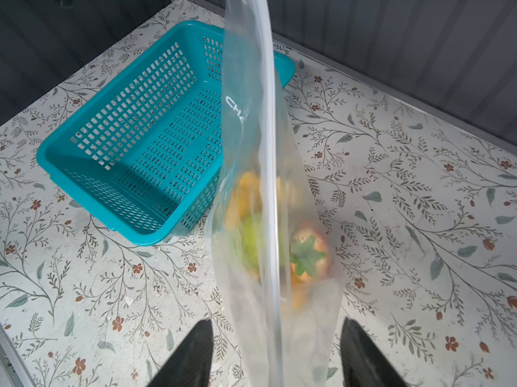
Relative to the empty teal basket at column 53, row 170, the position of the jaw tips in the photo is lower.
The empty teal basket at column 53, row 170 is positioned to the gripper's left.
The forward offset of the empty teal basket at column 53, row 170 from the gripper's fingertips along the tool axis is 10.5 in.
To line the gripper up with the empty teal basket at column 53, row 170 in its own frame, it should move 12.3 in to the left and 1.7 in down.
